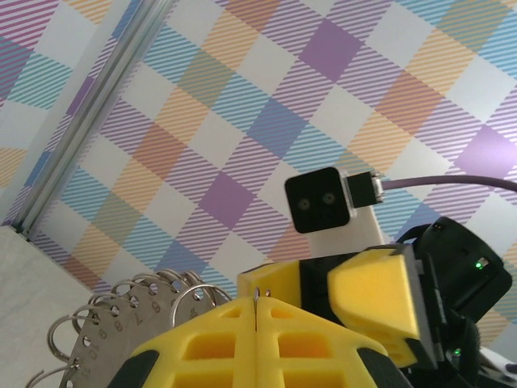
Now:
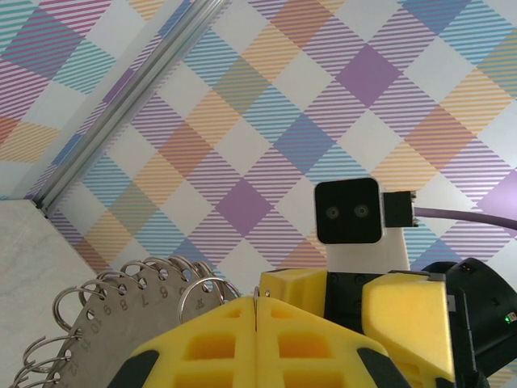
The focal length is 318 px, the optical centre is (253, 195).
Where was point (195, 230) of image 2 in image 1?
[181, 231]
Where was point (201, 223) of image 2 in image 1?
[187, 222]
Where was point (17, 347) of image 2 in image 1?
[14, 375]
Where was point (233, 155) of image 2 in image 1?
[208, 150]
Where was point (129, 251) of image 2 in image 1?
[119, 262]
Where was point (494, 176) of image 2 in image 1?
[467, 133]
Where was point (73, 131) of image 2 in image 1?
[41, 149]
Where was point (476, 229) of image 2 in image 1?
[456, 187]
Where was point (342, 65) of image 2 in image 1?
[303, 44]
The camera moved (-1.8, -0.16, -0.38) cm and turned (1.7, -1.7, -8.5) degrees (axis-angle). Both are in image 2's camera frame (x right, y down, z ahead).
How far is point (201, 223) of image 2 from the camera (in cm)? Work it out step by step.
In image 1: (187, 222)
Lens distortion: small
With the camera's turn undone = (187, 222) rotated by (-1.7, 1.7, 8.5) degrees = (193, 222)
Shift in x = 193 − 201 = -8 px, too small to triangulate
Depth by eye ≈ 67.1 cm
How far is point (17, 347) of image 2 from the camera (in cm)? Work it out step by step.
In image 1: (14, 375)
Lens distortion: small
With the camera's turn undone = (14, 375) rotated by (-1.7, 1.7, 8.5) degrees = (1, 347)
Shift in x = 1 − 17 = -16 px
Pixels from centre = 1 − 253 = -252 px
Depth = (focal length × move right − pixels from centre × move ahead) / shift = (318 × (-1.8) − (-252) × (-0.38)) / (-16) = (-572.4 − 95.76) / (-16) = -668.16 / (-16) = 41.8 cm
